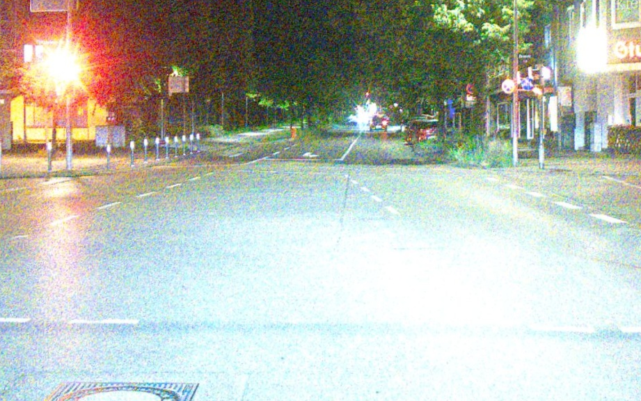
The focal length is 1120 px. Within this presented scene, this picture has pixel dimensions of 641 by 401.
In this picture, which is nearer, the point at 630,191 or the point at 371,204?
the point at 371,204

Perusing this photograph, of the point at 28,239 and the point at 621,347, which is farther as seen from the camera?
the point at 28,239

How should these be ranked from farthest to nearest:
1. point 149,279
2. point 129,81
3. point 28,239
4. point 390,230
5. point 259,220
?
1. point 129,81
2. point 259,220
3. point 390,230
4. point 28,239
5. point 149,279

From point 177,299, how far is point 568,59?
4251cm

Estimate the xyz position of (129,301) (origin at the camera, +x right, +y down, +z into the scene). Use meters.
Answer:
(-1.59, 0.80, 9.53)

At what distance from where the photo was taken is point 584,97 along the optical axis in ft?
167

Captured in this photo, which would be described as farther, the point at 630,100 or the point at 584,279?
the point at 630,100

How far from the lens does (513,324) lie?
850 cm

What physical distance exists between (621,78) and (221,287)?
126 feet

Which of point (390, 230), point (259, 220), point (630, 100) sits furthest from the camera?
point (630, 100)

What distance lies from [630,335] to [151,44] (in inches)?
2050

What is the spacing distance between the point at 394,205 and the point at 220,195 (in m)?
3.91

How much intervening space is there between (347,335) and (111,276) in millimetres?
3811

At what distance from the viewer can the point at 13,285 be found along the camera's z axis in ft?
34.0

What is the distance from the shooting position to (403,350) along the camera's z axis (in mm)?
7447

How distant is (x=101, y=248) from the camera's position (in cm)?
1319

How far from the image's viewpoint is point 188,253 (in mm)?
12754

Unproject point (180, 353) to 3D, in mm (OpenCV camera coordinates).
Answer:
(-897, 935, 7362)

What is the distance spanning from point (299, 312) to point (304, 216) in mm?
8915

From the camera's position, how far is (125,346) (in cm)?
758

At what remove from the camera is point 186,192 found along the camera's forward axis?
23044mm

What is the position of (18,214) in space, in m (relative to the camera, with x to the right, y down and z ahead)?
(-4.87, 0.20, 18.35)

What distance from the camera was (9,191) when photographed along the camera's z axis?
2455 centimetres
